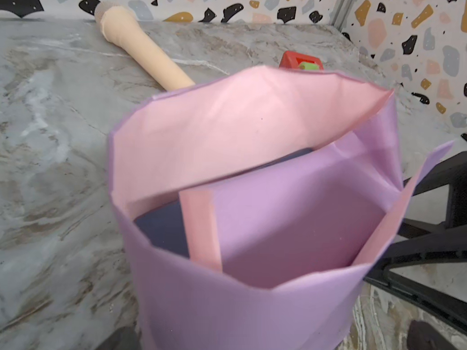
Q: I want to know how far the beige toy microphone is from the camera. Measure in millimeters. Number only.
A: 398
Q: How should I move — left/right, up/down — so the gripper aims at the beige toy microphone? Measure in millimeters.
A: 203 to the left, 77 up
